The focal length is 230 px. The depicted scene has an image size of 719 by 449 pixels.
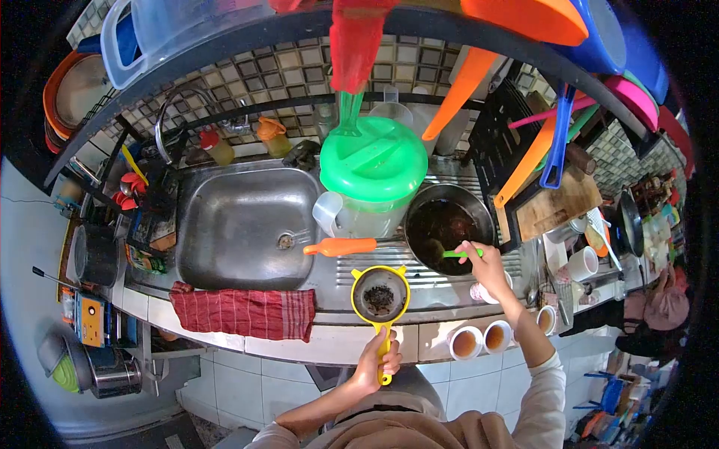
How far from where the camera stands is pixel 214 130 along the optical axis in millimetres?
562

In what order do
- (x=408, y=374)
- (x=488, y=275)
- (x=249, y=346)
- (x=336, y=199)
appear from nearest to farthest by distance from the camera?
(x=336, y=199), (x=488, y=275), (x=249, y=346), (x=408, y=374)

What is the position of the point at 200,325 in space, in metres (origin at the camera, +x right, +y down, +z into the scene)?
(-0.393, 0.249, 0.474)

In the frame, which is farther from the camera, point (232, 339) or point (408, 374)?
point (408, 374)

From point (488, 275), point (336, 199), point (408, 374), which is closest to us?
point (336, 199)

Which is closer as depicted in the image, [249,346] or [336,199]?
[336,199]

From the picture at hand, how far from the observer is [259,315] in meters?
0.479

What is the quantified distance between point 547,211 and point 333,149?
0.400 meters

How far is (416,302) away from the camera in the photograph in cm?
50.3

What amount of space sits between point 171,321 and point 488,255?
0.788 meters

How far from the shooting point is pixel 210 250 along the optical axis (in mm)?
697

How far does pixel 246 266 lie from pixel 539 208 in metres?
0.801

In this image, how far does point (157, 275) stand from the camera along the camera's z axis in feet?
1.808

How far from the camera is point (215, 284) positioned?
68.1cm

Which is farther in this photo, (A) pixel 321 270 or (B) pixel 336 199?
(A) pixel 321 270

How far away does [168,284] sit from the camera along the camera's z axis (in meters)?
0.517

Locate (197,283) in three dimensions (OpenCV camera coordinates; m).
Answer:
(-0.536, 0.184, 0.664)

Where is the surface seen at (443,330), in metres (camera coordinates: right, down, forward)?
(0.206, 0.220, 0.447)

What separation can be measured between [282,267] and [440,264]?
443 mm

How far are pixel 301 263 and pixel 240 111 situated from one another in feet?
1.556

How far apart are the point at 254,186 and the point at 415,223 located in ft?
1.797

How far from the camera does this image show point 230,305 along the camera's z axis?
1.599 ft

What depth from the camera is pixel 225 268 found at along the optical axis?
68.9 cm
